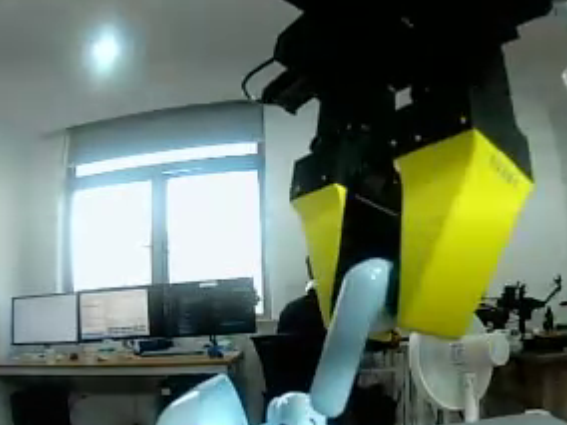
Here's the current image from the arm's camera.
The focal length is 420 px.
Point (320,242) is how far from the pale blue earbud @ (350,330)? 3 cm
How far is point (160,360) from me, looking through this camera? 200 cm
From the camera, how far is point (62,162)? 312 cm
